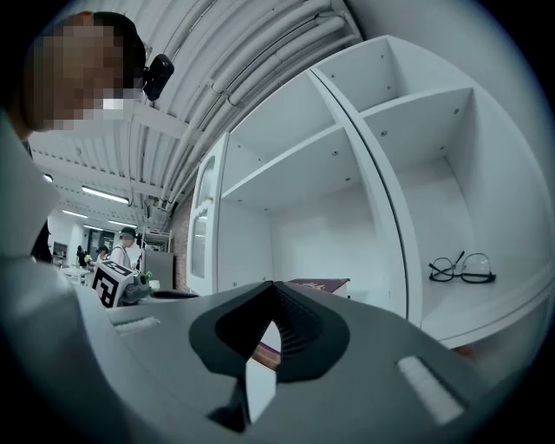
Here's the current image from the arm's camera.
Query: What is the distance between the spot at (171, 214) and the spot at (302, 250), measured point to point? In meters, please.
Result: 4.098 meters
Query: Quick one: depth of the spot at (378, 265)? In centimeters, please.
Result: 29.1 centimeters
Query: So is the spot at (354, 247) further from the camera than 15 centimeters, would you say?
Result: yes
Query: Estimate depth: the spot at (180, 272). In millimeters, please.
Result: 1706 millimeters
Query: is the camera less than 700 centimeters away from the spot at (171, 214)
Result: yes
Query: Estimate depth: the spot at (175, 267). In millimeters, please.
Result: 2004 millimeters
